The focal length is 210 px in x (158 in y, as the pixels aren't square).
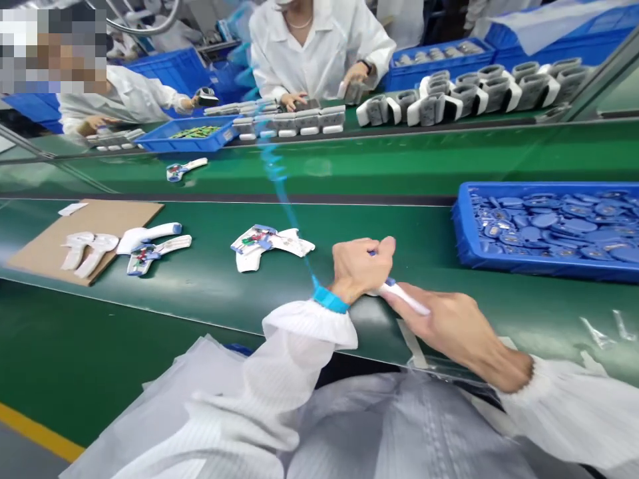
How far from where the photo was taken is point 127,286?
42.9 centimetres

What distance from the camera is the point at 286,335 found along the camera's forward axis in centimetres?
24.5

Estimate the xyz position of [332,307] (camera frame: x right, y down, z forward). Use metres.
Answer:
(0.015, 0.110, 0.260)

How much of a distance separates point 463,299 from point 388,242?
118 millimetres

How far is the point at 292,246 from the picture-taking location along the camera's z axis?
0.394 m

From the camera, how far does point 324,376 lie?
0.413 m

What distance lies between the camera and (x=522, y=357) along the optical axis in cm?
22.2

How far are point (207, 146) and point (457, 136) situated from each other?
80.5 centimetres

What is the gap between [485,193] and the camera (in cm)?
38.3

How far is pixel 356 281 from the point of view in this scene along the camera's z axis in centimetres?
27.2

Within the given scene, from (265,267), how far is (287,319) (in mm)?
172

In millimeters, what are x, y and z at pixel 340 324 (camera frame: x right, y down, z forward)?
(23, 133, 249)

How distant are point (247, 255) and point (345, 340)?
251 mm

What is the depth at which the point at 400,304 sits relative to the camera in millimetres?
275

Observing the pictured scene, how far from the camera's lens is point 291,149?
75.8cm

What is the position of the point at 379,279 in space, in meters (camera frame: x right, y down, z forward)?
(0.076, 0.068, 0.275)
